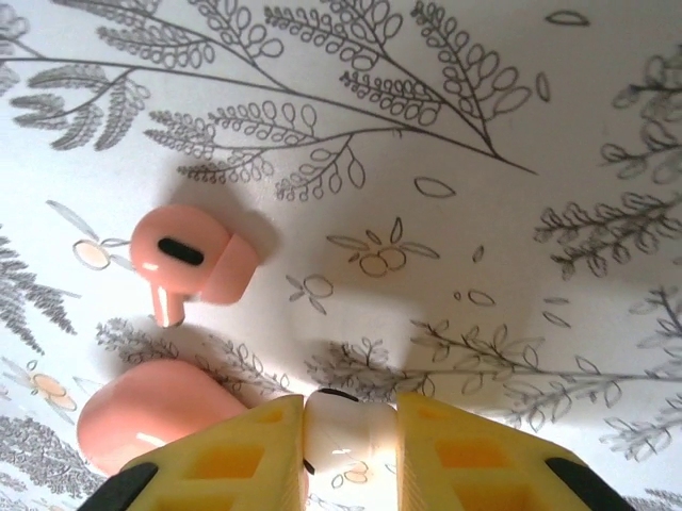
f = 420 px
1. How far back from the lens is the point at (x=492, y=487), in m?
0.058 metres
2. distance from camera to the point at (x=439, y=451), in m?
0.070 metres
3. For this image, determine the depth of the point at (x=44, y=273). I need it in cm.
9.9 centimetres
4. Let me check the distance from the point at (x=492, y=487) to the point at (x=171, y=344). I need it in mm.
80 millimetres
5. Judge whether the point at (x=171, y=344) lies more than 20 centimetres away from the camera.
no
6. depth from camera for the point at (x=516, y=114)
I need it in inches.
2.3 inches
